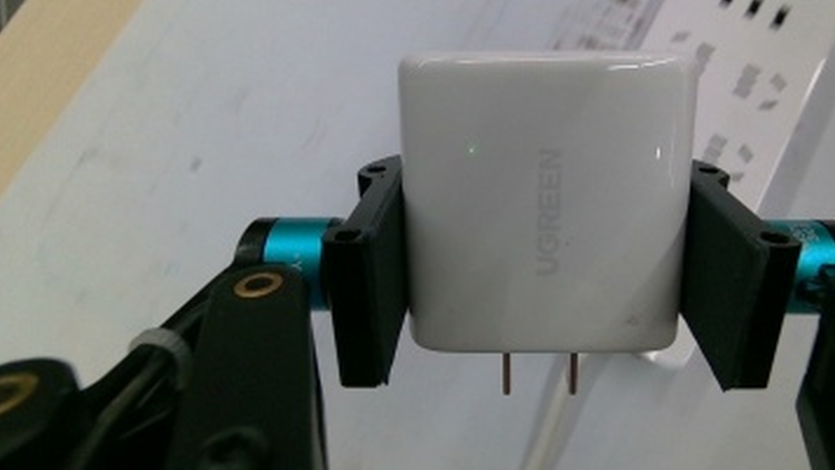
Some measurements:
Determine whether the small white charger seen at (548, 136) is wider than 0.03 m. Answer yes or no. yes
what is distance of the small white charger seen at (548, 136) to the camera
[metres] Roughly 0.083 m from the viewpoint.
